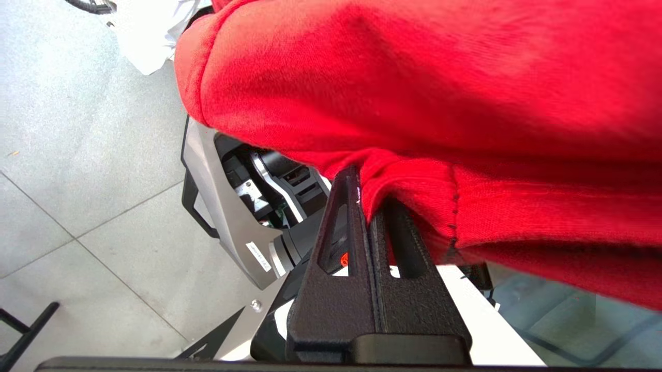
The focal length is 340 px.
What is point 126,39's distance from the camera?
598mm

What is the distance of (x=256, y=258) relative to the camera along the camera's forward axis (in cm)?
99.0

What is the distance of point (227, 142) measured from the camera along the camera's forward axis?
32.63 inches

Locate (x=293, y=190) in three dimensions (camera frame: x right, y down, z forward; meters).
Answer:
(-0.100, 0.003, 0.905)

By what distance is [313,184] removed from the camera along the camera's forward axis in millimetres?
890

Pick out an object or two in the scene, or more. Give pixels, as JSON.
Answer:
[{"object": "garment", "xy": [414, 78]}]

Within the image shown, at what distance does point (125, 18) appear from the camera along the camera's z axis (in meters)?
0.57

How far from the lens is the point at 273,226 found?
39.55 inches

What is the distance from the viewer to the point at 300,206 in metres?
0.89

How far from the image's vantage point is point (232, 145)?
84.0 centimetres

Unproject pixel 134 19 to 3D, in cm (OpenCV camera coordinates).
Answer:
(-33.7, -29.1, 57.4)
